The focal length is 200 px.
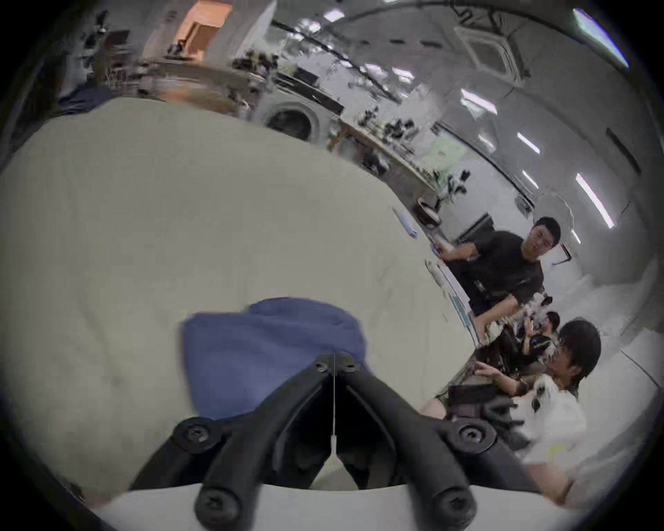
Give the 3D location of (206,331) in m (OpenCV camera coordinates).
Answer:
(-0.144, 0.075, 0.188)

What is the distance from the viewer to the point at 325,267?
15.27 inches

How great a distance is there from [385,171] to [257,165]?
4.402 metres

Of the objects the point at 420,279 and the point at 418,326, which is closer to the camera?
the point at 418,326

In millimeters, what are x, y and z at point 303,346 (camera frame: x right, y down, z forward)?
(-39, 107, 246)

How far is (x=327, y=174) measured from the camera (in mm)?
737

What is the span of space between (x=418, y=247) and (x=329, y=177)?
50.2cm

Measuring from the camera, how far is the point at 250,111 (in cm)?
103.6

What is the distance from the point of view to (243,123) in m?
0.676

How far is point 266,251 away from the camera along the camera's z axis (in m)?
0.324

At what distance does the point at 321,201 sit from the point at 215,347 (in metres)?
0.475

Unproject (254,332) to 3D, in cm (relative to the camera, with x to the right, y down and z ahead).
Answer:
(-9.6, 8.1, 22.2)

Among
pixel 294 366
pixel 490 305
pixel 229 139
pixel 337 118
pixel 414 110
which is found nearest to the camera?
pixel 294 366

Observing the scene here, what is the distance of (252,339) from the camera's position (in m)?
0.215

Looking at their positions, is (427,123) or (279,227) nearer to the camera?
(279,227)

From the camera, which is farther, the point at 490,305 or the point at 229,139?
the point at 490,305

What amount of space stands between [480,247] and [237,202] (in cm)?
133.0

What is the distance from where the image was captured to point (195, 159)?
1.156 feet

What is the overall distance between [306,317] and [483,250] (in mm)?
1259

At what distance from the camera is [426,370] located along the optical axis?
0.373 meters

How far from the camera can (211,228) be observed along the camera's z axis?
0.927 ft

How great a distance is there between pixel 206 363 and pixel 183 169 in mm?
392

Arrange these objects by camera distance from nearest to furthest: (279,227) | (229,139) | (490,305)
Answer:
(279,227)
(229,139)
(490,305)
